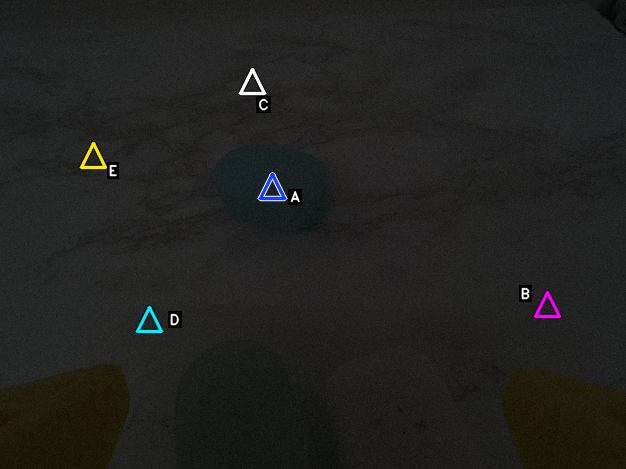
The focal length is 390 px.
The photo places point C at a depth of 30 cm.
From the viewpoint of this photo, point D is 17 cm away.
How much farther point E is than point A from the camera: 6 cm.
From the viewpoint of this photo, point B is 17 cm away.
